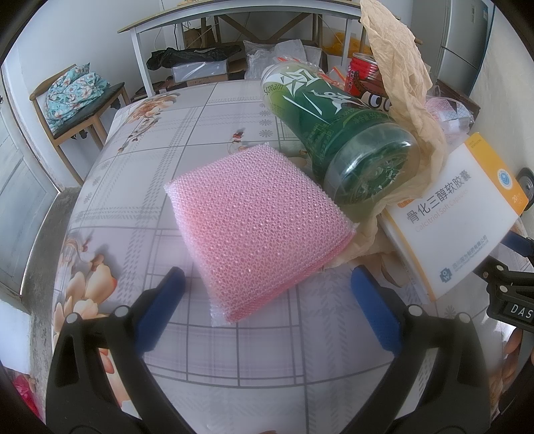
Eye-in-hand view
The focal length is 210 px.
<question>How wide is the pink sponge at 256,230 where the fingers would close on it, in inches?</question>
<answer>Best guess: 3.4 inches.</answer>
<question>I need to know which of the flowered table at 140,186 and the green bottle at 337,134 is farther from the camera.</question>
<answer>That would be the flowered table.</answer>
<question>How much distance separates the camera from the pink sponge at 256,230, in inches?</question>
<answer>I'd say 4.4 inches.</answer>
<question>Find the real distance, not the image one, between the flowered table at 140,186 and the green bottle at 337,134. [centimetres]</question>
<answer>Close to 18.3 centimetres.</answer>
